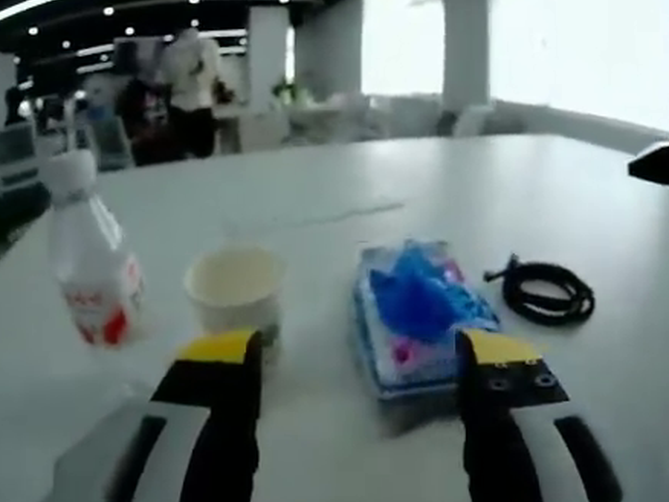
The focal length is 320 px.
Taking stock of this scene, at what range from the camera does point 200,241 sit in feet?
1.407

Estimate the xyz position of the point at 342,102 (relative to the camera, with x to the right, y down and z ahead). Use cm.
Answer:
(6.3, -127.4, 259.8)

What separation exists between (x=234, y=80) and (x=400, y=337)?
20.211 ft

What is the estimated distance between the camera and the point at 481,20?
2149mm

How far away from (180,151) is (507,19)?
9.836ft

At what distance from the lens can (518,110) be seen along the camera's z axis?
2.208 m

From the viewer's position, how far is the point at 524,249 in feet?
1.267

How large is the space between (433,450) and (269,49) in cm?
600.9

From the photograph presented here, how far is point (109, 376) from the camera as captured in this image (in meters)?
0.207

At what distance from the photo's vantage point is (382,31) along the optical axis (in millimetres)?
3537

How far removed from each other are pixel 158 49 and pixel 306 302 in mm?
3257

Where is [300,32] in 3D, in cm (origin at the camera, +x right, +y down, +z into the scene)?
(-77.8, -436.6, 547.3)

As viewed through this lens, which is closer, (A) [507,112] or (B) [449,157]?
(B) [449,157]

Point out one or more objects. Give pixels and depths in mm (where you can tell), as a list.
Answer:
- blue tissue pack (414, 310): 241 mm
- coiled black cable (547, 292)
- clear plastic bottle (92, 255)
- white table (313, 496)
- white paper cup (234, 292): 224 mm

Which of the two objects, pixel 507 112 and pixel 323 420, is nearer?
pixel 323 420

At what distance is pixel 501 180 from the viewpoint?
67.8cm

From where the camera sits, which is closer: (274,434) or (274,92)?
(274,434)

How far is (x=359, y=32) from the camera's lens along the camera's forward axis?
12.959 feet
